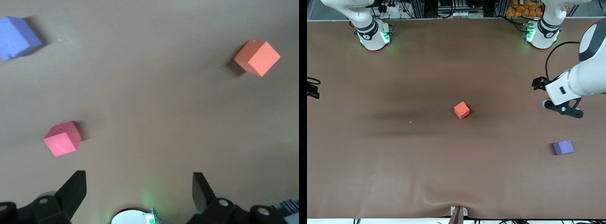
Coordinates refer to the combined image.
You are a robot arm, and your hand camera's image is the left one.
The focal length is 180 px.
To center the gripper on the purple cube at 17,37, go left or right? Left.
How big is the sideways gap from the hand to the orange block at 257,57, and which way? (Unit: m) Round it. 0.26 metres to the right.
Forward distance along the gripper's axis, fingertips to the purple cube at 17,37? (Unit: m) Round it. 0.20 metres.
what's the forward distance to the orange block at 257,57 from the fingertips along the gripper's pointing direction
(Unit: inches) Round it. 11 inches.
